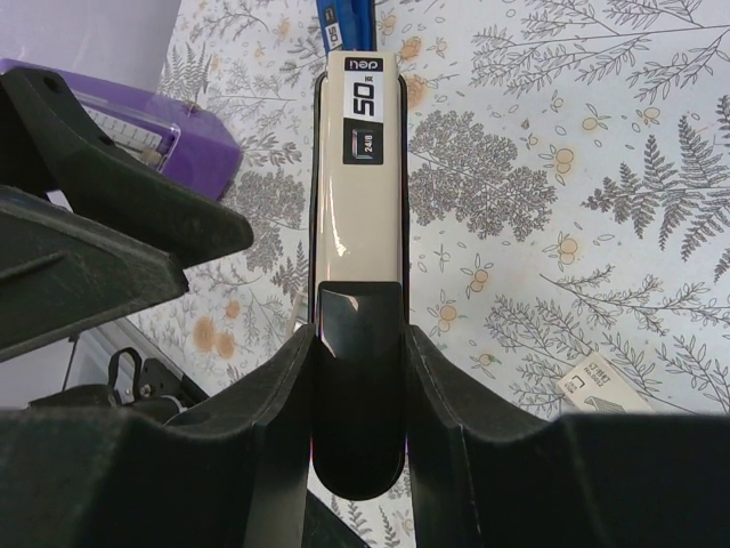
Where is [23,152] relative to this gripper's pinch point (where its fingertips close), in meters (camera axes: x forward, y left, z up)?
(0.036, 0.141, 0.072)

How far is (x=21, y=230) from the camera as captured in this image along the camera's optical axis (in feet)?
0.427

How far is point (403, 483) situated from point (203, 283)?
31.0cm

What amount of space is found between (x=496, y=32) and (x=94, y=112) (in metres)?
0.352

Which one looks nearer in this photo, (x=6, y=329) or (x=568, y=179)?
(x=6, y=329)

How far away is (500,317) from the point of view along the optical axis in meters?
0.308

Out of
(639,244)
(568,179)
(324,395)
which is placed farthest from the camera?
(568,179)

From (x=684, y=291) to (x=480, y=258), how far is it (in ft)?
0.401

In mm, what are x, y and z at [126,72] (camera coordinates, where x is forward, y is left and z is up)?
(607, 328, 283)

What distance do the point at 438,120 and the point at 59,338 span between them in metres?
0.297

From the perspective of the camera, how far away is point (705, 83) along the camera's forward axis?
251mm

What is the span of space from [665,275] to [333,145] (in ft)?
0.712

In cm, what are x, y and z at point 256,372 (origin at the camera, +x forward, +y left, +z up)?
(10.0, 2.4, -2.1)

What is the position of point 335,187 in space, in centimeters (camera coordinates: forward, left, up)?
(14.1, 0.9, 2.9)

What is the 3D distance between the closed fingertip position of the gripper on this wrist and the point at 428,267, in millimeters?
203

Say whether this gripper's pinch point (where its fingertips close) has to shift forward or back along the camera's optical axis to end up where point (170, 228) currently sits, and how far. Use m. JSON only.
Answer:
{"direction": "forward", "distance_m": 0.038}

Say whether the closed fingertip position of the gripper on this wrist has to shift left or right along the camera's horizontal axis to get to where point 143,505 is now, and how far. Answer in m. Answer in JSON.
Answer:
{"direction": "left", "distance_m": 0.020}

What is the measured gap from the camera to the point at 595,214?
10.97 inches

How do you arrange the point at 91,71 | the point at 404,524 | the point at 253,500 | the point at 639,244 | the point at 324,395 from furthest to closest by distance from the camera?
1. the point at 91,71
2. the point at 404,524
3. the point at 639,244
4. the point at 324,395
5. the point at 253,500

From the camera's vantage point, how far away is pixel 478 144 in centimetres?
32.9

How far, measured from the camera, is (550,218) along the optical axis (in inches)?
11.59

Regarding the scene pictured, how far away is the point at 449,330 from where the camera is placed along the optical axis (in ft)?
1.079

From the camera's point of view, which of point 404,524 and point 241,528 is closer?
point 241,528

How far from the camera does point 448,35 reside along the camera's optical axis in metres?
0.351

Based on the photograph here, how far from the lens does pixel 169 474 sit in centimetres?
4.7

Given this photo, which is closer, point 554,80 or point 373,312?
point 373,312

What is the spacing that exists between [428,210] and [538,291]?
0.104 m
